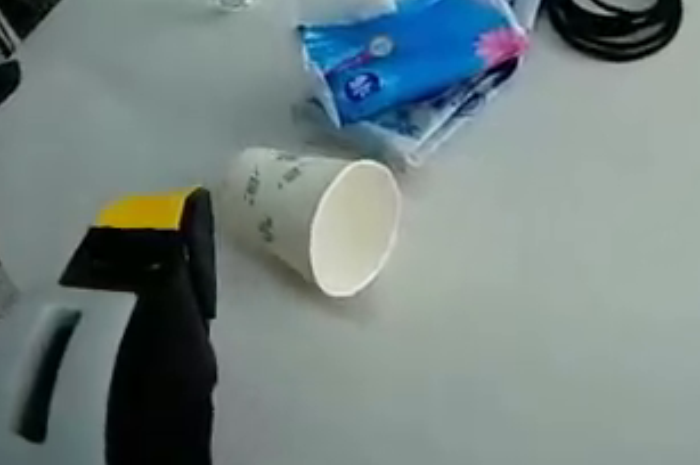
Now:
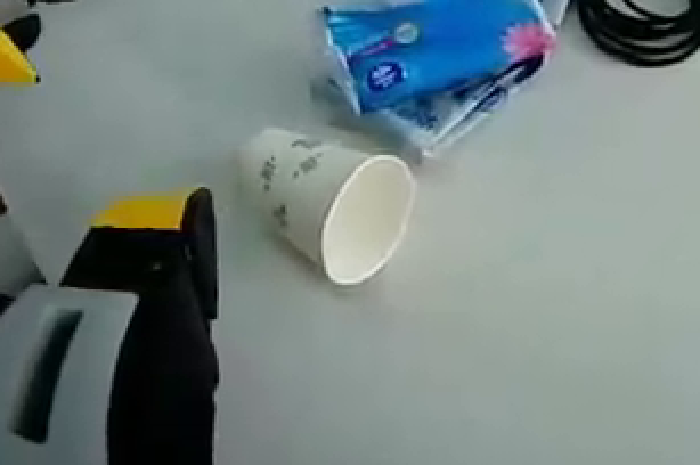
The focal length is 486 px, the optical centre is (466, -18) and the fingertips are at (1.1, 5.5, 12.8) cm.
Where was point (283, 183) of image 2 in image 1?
[267, 195]
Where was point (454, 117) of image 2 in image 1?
[434, 123]
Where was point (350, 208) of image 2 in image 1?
[335, 214]
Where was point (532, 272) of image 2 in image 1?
[525, 269]
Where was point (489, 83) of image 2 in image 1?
[466, 89]
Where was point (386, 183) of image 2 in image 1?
[370, 189]
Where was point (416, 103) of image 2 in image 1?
[396, 115]
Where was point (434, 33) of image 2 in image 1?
[408, 44]
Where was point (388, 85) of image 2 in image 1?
[366, 94]
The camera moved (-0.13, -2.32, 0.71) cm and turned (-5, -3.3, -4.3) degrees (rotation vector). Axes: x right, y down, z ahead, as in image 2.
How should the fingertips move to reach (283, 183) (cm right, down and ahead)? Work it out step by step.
In image 1: (267, 195)
Lens distortion: significant, but it mostly cancels in the depth
With the camera's turn undone = (267, 195) rotated by (5, 3.3, 4.3) degrees = (292, 129)
Shift in y = 129 - 183 = -54 px
Pixels from centre = 129 - (-18) = 147 px
Depth = (focal length × move down - pixels from centre × move ahead) / shift = (486 × (-2.32) - 147 × 0.71) / (-54) = (-1127.52 - 104.37) / (-54) = -1231.89 / (-54) = 22.8 cm
Right of the camera ≈ -9.7 cm
Down from the camera ≈ 10.6 cm
Offset = (right, down, depth) - fingertips = (-9.7, 10.6, 22.8) - (1.1, 5.5, 12.8) = (-10.8, 5.1, 10.0) cm
Would the fingertips close on that exact spot? no
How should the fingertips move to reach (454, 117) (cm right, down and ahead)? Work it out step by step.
In image 1: (434, 123)
Lens distortion: small
With the camera's turn undone = (434, 123) rotated by (5, 3.3, 4.3) degrees = (454, 76)
Shift in y = 76 - 117 = -41 px
Pixels from centre = 76 - (-18) = 94 px
Depth = (focal length × move down - pixels from centre × move ahead) / shift = (486 × (-2.32) - 94 × 0.71) / (-41) = (-1127.52 - 66.74) / (-41) = -1194.26 / (-41) = 29.1 cm
Right of the camera ≈ -0.7 cm
Down from the camera ≈ 8.3 cm
Offset = (right, down, depth) - fingertips = (-0.7, 8.3, 29.1) - (1.1, 5.5, 12.8) = (-1.8, 2.8, 16.3) cm
Would the fingertips close on that exact spot? no
